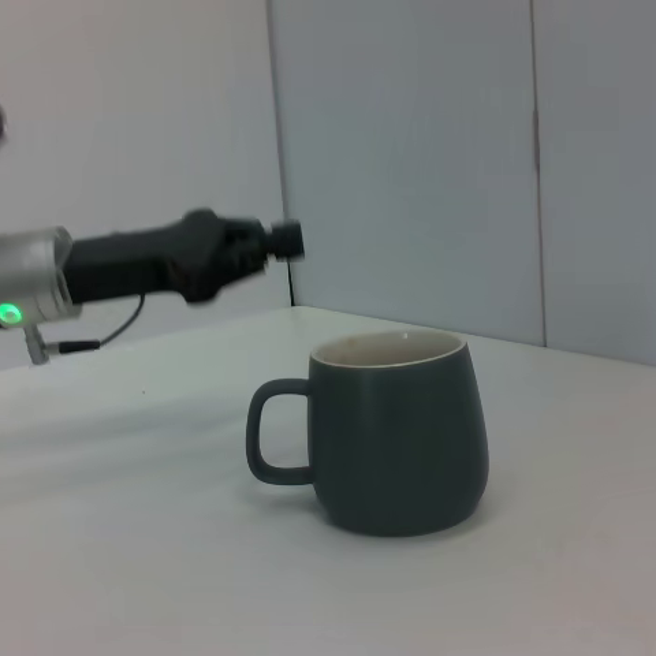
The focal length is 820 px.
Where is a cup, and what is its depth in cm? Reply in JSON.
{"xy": [398, 443], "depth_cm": 40.4}
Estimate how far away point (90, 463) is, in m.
0.560
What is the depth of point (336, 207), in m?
0.924
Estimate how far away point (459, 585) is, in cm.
36.0
